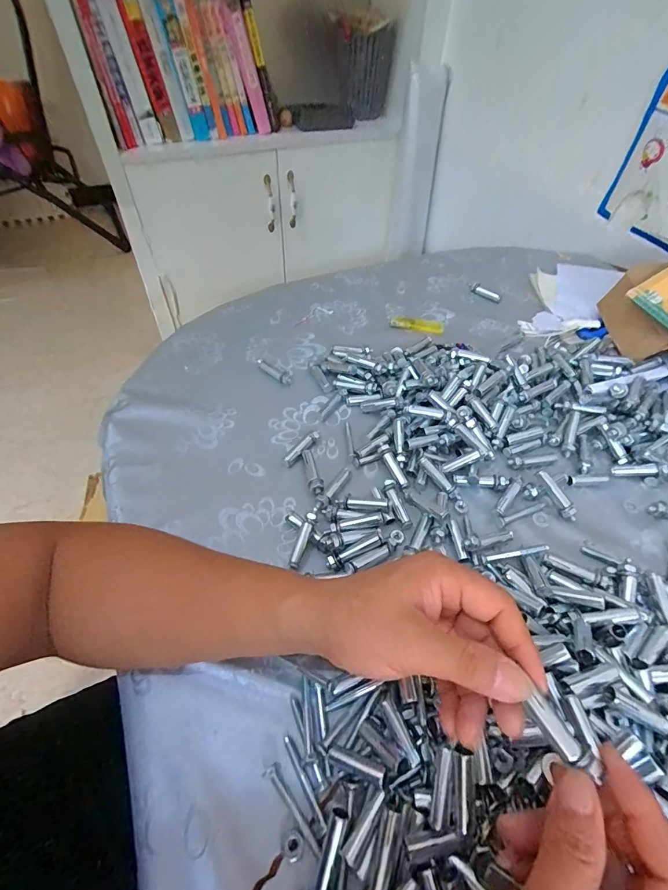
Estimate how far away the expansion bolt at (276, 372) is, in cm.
52.1
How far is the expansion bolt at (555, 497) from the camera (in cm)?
40.3
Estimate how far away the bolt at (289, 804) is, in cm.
25.9
